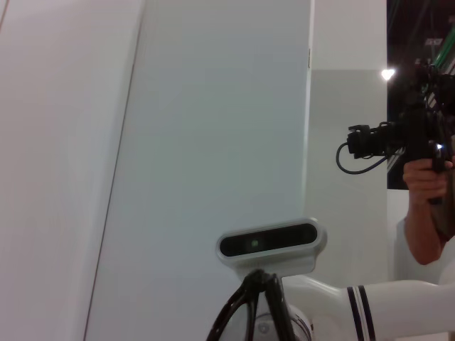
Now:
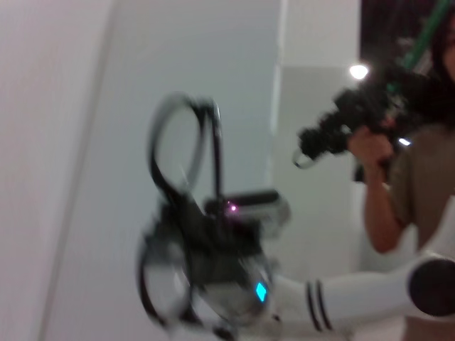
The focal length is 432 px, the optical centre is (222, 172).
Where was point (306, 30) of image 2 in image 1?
[334, 34]
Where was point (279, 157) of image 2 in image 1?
[310, 163]
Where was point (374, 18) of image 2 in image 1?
[401, 20]
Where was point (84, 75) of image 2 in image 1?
[119, 86]
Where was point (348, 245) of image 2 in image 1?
[383, 252]
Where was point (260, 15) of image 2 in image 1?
[292, 20]
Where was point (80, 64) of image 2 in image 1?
[115, 75]
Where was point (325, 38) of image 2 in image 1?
[353, 42]
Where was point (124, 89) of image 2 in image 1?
[157, 99]
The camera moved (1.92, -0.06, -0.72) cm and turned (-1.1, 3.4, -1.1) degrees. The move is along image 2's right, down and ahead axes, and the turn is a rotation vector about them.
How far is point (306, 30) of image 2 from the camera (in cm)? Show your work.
Same point in image 1: (334, 34)
Lens distortion: small
Corrected for the turn = (334, 34) rotated by (1.1, -3.4, 1.1) degrees = (310, 29)
Shift in x = 310 - 306 = 4 px, too small to triangulate
Estimated depth ≈ 218.6 cm
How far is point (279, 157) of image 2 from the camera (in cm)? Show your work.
Same point in image 1: (310, 163)
Lens distortion: small
Corrected for the turn = (310, 163) rotated by (1.1, -3.4, 1.1) degrees = (284, 156)
Shift in x = 284 - 279 = 5 px, too small to triangulate
Estimated depth ≈ 200.1 cm
